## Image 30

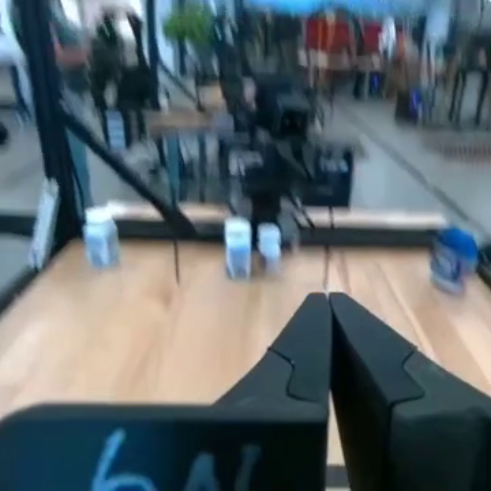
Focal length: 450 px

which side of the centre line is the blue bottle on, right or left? right
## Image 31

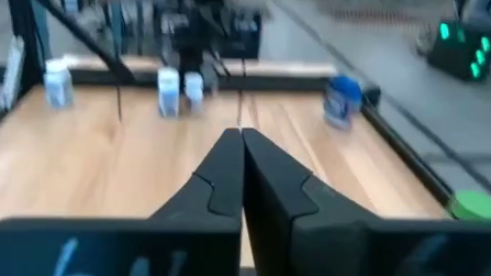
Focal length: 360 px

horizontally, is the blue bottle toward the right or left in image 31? right
